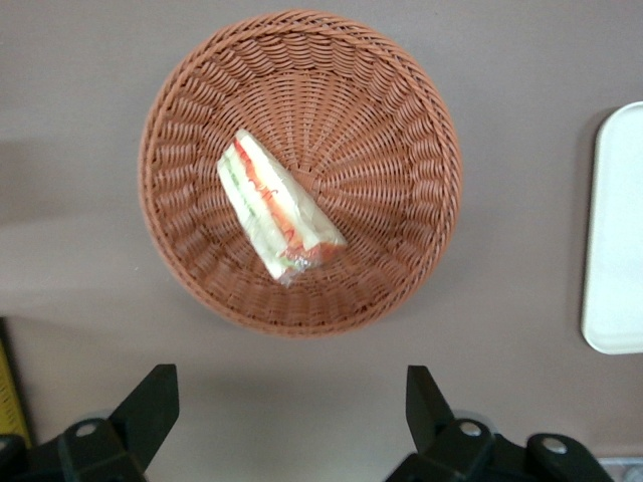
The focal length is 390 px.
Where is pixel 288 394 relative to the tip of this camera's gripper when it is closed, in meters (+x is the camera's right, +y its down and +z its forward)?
(-0.031, 0.127, 0.308)

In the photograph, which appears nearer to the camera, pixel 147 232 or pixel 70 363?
pixel 147 232

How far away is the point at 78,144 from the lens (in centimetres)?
40.3

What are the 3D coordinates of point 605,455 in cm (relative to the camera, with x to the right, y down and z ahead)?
(34.5, 25.7, 47.8)

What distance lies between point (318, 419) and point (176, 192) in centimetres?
31.6

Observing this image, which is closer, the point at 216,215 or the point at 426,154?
the point at 426,154

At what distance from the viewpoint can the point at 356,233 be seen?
1.317 feet

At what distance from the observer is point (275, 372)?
464 mm

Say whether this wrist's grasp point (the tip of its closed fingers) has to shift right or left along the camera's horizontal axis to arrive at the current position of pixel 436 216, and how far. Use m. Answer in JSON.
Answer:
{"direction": "right", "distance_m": 0.115}

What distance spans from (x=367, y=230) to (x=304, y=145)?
0.346ft

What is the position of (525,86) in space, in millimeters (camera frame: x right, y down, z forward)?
(195, -154, 374)

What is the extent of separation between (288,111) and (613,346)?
0.437 meters

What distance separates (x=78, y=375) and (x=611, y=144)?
0.647 meters

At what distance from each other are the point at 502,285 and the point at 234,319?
11.39 inches

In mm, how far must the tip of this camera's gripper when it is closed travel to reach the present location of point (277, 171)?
203

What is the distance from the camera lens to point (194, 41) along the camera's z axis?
1.228 ft

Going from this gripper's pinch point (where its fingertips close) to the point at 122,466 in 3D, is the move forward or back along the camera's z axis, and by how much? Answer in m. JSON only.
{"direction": "back", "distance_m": 0.079}

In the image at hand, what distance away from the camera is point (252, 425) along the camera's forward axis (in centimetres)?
48.5

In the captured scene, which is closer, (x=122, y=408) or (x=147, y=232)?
(x=122, y=408)

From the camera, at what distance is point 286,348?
456 mm

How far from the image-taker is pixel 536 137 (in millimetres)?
386

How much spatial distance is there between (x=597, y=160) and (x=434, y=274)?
7.67 inches

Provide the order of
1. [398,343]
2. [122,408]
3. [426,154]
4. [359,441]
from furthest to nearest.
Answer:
[359,441], [398,343], [426,154], [122,408]

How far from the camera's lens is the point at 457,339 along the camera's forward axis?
0.445 meters

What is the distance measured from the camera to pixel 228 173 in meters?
0.355

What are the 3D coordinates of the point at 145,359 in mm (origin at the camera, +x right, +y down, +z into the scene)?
(-216, 137, 467)

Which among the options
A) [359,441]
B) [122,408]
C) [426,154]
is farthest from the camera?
[359,441]
